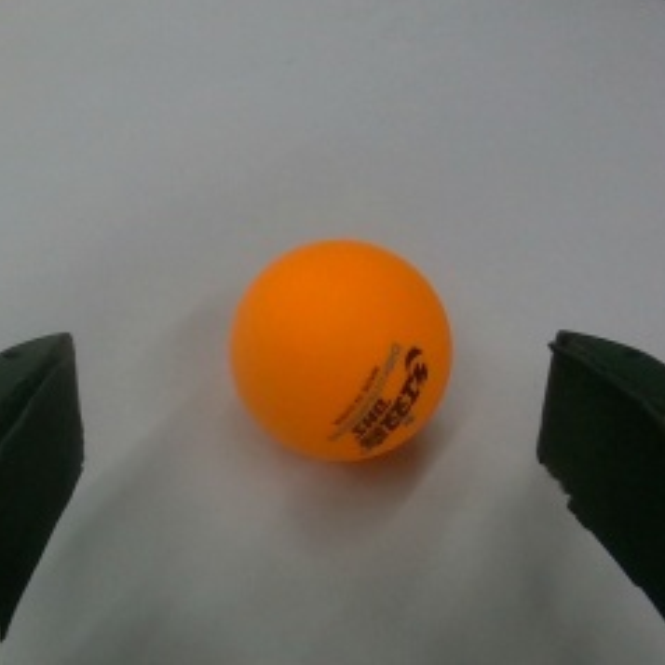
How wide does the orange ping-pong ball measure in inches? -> About 1.4 in
